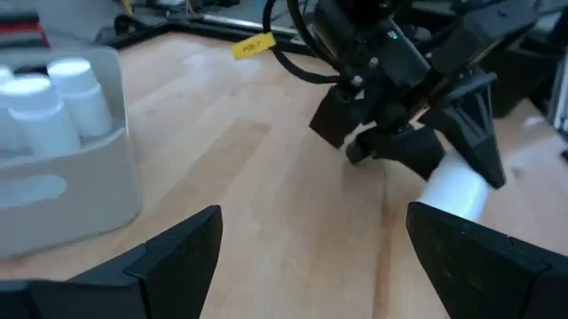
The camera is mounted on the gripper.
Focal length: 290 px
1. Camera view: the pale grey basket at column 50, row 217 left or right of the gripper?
left
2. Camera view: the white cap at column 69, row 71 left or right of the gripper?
left
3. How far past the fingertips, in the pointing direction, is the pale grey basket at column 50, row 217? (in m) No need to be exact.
0.07m
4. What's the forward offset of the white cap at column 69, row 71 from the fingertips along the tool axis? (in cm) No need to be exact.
19cm
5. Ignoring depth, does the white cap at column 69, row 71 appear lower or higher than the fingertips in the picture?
higher
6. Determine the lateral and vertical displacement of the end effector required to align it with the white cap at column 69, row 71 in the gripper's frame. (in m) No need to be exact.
left 0.22m; up 0.05m
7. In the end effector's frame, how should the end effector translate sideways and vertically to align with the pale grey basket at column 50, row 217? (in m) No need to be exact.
left 0.17m; down 0.04m
